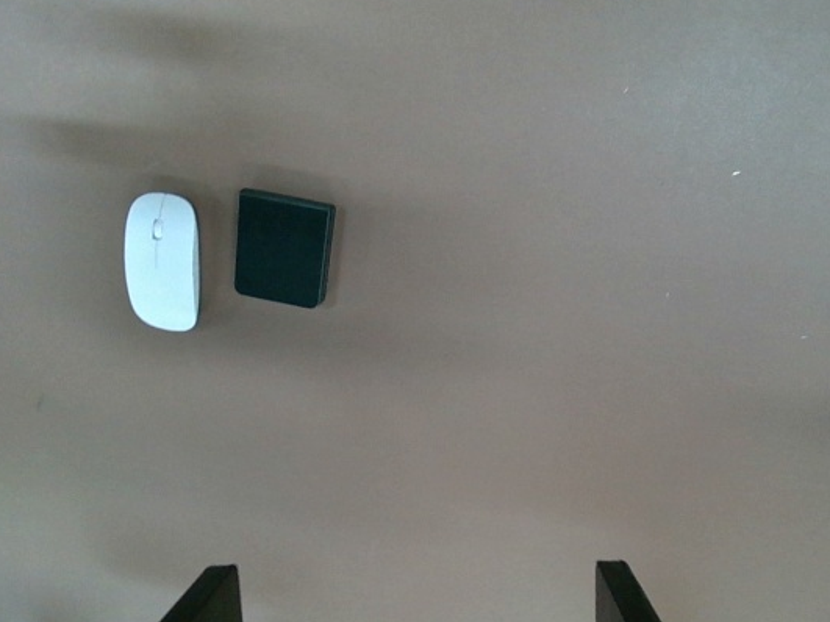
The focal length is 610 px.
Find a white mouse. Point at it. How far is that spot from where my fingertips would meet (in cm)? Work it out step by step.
Where the fingertips would meet: at (418, 574), depth ≈ 16.4 cm
White mouse: at (161, 227), depth ≈ 46.0 cm
Ahead = object depth - fingertip depth = 46.0 - 16.4 = 29.6 cm
Right of the fingertips ≈ -21.6 cm
Down from the fingertips ≈ -15.7 cm
Total distance = sqrt(ahead^2 + right^2 + down^2) = sqrt(29.6^2 + (-21.6)^2 + (-15.7)^2) = 39.9 cm
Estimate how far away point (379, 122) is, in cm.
44.3
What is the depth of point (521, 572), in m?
0.556
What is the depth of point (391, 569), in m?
0.572
